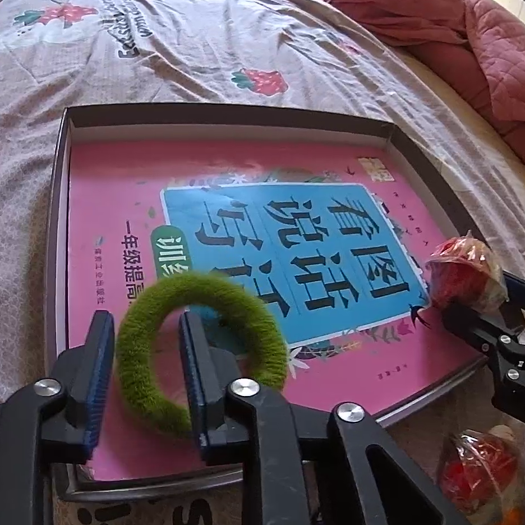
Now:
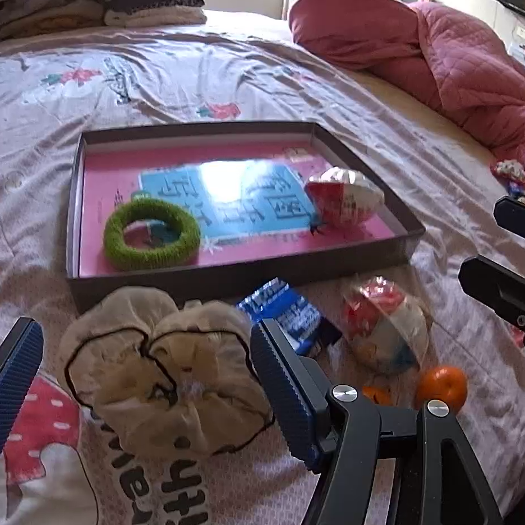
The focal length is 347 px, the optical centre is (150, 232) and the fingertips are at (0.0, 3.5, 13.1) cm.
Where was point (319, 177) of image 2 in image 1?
[448, 248]
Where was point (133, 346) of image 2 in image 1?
out of view
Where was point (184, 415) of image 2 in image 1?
out of view
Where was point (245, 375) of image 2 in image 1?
out of view
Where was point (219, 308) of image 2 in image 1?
out of view
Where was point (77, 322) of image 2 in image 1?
out of view
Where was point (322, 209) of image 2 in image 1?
[445, 294]
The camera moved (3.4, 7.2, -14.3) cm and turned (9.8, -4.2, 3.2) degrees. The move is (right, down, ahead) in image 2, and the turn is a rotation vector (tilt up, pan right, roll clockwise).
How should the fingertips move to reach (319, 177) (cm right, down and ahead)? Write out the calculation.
In image 1: (448, 248)
Lens distortion: too large to triangulate
Estimated depth ≈ 27.2 cm
Right of the camera ≈ 14.7 cm
Down from the camera ≈ -4.8 cm
From the fingertips = (right, down, depth) - fingertips = (14.7, -4.8, 27.2) - (0.0, 3.5, 13.1) = (14.7, -8.3, 14.1) cm
Would closing now pinch that exact spot? no
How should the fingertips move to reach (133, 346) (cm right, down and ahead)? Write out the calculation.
In image 1: out of view, so can't triangulate
Estimated depth ≈ 16.0 cm
Right of the camera ≈ -0.8 cm
Down from the camera ≈ 5.5 cm
From the fingertips = (right, down, depth) - fingertips = (-0.8, 5.5, 16.0) - (0.0, 3.5, 13.1) = (-0.8, 2.0, 2.9) cm
Would closing now pinch that exact spot? no
